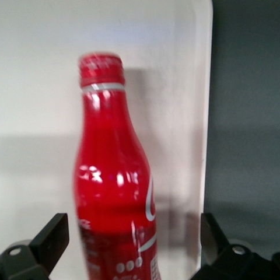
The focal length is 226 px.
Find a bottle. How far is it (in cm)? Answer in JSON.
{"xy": [114, 175], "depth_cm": 13.3}
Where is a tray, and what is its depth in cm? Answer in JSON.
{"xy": [15, 88], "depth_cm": 19.4}
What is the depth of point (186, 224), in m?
0.19
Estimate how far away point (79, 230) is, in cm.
14.6
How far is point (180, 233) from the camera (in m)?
0.19
